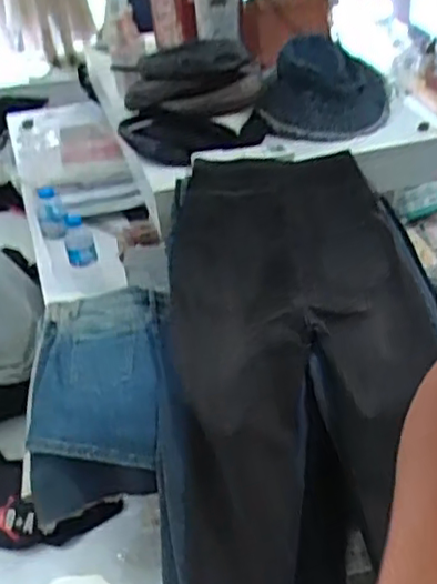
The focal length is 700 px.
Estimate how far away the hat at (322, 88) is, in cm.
139.0
